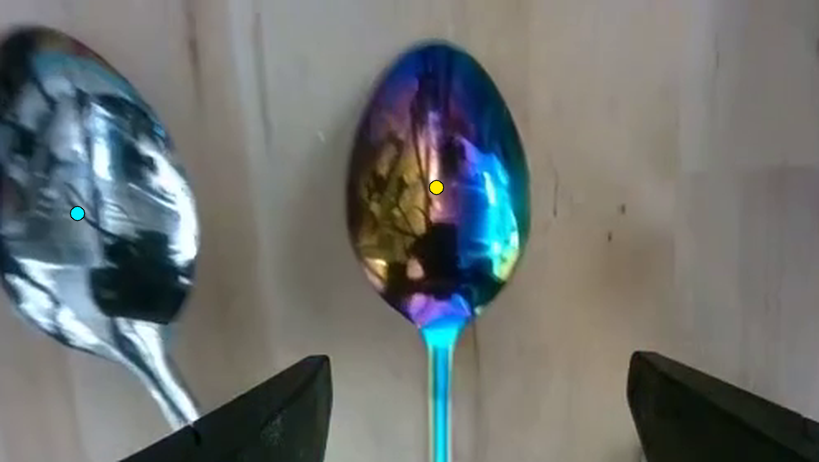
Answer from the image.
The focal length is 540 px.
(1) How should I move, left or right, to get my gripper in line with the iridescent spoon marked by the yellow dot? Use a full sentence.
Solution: To bring the tool in line with the iridescent spoon marked by the yellow dot, nudge it left.
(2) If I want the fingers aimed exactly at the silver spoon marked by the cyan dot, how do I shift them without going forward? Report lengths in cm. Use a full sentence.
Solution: Along its own axes, the gripper should go toward the silver spoon marked by the cyan dot by 7.9 cm left and 3.4 cm up.
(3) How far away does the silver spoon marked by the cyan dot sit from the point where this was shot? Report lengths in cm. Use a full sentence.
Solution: Along the camera's viewing axis, the silver spoon marked by the cyan dot is 10.0 cm out.
